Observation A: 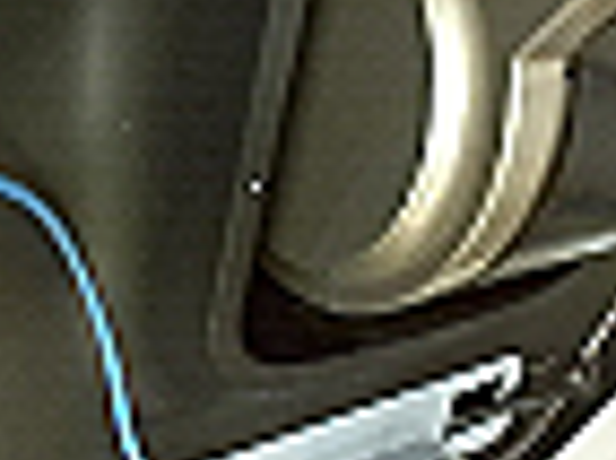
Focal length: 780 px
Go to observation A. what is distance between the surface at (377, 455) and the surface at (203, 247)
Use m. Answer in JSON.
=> {"estimate_m": 0.170}
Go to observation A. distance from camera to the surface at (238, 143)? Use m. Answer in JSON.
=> {"estimate_m": 0.205}
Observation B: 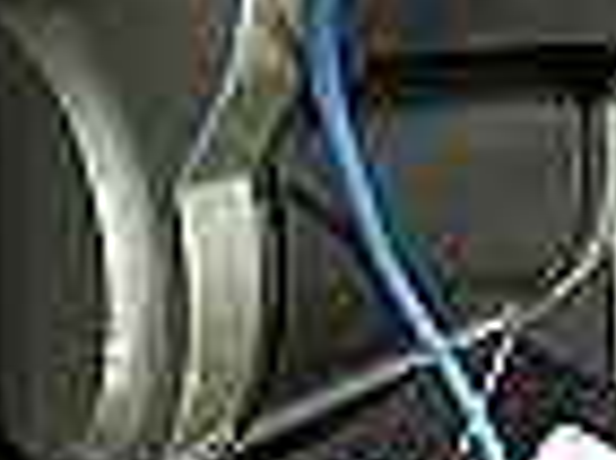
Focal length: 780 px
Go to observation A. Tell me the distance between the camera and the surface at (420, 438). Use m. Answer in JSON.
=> {"estimate_m": 0.366}
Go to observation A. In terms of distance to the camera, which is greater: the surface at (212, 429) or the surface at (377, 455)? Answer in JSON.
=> {"estimate": "surface at (377, 455)"}
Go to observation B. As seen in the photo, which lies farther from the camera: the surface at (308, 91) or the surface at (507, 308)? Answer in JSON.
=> {"estimate": "surface at (507, 308)"}
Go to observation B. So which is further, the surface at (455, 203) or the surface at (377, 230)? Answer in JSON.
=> {"estimate": "surface at (455, 203)"}
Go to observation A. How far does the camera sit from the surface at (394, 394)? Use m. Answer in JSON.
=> {"estimate_m": 0.351}
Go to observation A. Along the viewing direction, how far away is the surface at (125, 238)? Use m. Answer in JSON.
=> {"estimate_m": 0.222}
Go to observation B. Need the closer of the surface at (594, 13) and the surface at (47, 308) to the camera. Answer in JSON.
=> {"estimate": "surface at (47, 308)"}
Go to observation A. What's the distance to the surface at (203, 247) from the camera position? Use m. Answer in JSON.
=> {"estimate_m": 0.221}
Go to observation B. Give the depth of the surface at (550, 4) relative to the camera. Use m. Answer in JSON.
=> {"estimate_m": 0.158}
